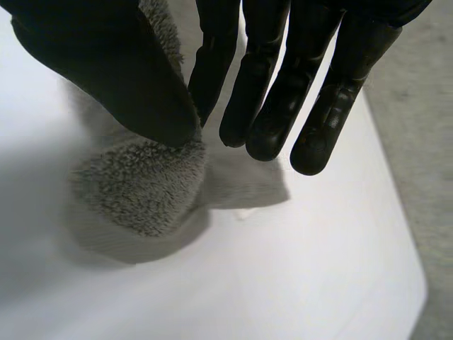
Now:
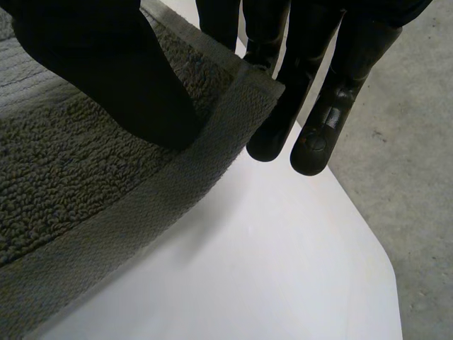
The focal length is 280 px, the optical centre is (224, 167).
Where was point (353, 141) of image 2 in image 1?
[427, 178]
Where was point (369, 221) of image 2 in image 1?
[419, 248]
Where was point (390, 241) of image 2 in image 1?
[432, 271]
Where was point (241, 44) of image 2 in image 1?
hidden
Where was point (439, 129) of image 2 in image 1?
out of view
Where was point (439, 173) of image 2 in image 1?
out of view
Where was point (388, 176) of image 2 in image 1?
[449, 216]
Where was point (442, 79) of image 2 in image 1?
out of view
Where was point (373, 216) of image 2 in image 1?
[423, 245]
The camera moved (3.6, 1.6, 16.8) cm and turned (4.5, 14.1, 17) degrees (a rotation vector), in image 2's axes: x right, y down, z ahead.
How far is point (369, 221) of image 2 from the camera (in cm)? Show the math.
Match in image 1: (419, 248)
Lens distortion: small
Corrected for the turn = (419, 248) rotated by (-4.5, -14.1, -17) degrees = (349, 215)
Disparity in x = 349 - 369 = -20 px
Pixels from centre = 349 - 224 = 125 px
Depth = (focal length * move right - pixels from centre * move ahead) / disparity = (280 * 3.6 - 125 * 16.8) / (-20) = (1008 - 2100) / (-20) = -1092 / (-20) = 54.6 cm
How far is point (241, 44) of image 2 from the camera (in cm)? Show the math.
Match in image 1: hidden, so can't triangulate
Depth by eye ≈ 55.9 cm
